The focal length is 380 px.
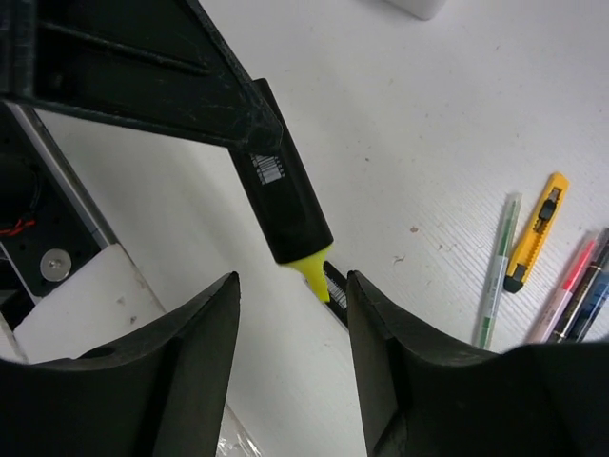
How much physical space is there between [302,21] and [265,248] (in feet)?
0.70

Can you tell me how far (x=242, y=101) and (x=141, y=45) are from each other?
0.116ft

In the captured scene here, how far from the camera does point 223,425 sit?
29.9 centimetres

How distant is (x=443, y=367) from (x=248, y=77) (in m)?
0.12

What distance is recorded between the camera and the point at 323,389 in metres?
0.30

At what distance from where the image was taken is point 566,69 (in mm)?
308

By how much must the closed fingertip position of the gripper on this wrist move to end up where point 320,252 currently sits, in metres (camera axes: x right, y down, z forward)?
(0.011, -0.010, 0.007)

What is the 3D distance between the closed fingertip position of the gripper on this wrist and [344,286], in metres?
0.15

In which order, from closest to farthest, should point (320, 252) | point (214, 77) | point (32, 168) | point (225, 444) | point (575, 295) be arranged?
point (214, 77) → point (320, 252) → point (575, 295) → point (225, 444) → point (32, 168)

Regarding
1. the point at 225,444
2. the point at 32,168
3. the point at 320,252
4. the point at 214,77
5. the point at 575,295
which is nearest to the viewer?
the point at 214,77

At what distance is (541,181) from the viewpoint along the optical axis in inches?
11.74

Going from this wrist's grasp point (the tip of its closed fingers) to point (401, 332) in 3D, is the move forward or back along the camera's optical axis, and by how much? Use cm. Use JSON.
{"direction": "back", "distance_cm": 6.3}

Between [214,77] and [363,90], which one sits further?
[363,90]

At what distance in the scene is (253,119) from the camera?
0.13 meters

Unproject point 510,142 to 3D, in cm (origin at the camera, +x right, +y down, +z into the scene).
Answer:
(16.7, -7.3, 30.6)

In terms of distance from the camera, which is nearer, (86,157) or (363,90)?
(363,90)

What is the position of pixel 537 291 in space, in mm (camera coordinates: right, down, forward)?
(178, 47, 287)

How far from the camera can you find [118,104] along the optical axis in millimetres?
120

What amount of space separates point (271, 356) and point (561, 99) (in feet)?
1.04

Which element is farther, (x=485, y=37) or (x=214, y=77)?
(x=485, y=37)

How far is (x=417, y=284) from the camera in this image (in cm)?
29.9

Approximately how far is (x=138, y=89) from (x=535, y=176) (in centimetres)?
29.8

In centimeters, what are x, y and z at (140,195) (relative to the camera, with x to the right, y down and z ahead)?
(-15.1, -3.2, 34.0)

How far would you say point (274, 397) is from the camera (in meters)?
0.30

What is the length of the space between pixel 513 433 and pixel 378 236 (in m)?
0.28

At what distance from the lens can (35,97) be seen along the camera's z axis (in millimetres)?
106

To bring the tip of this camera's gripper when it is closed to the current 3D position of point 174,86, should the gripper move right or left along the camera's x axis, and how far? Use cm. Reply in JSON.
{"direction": "left", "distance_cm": 3.9}
